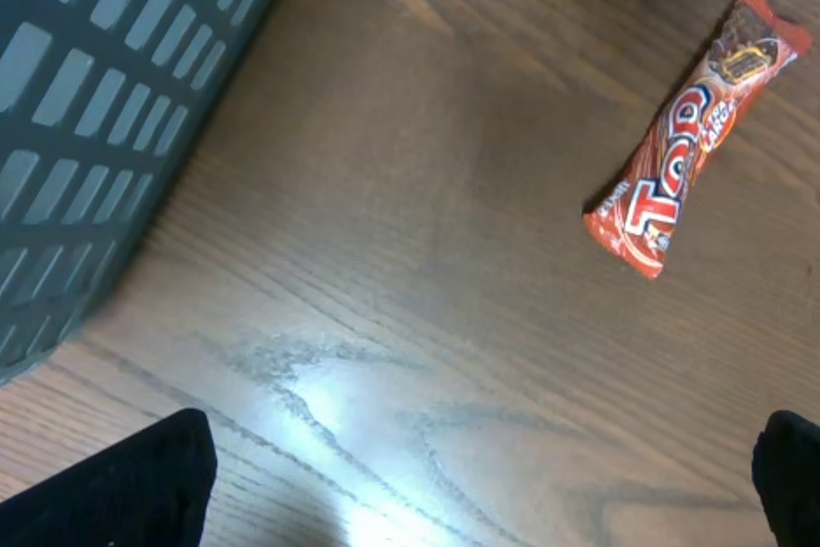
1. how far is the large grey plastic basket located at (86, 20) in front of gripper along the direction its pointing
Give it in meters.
0.12 m.
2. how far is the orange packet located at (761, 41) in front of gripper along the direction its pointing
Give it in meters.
0.28 m.
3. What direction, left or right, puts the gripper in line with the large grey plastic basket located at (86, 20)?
Left.
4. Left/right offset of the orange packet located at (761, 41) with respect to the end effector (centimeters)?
16 cm right.
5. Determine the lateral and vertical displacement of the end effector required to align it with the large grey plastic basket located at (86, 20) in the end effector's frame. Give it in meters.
0.12 m left, 0.06 m up.
